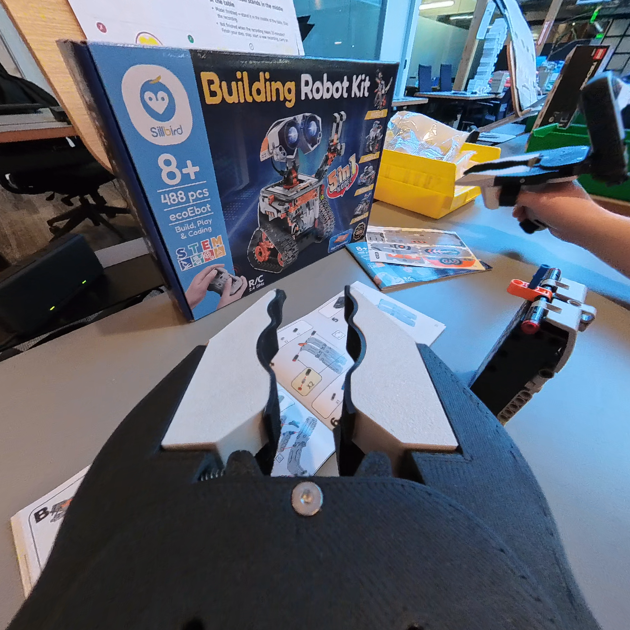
**Question:** Next, the distance between the spot at 595,109 and the spot at 297,451. (Unit: centimeters) Roughly is fine. Tell me briefly.
**Answer:** 50 centimeters or so.

**Question:** Give me the range from the camera to the spot at 350,166. (Unit: centimeters) Roughly is fine. Tell me briefly.
**Answer:** Approximately 34 centimeters.

**Question:** Depth to the spot at 4,533, please. (Unit: centimeters) Roughly is fine. Tell me briefly.
**Answer:** That's 16 centimeters.

**Question:** Which is nearer to us in this shot, the spot at 595,109 or the spot at 334,68? Tell me briefly.
**Answer:** The spot at 334,68 is the nearer one.

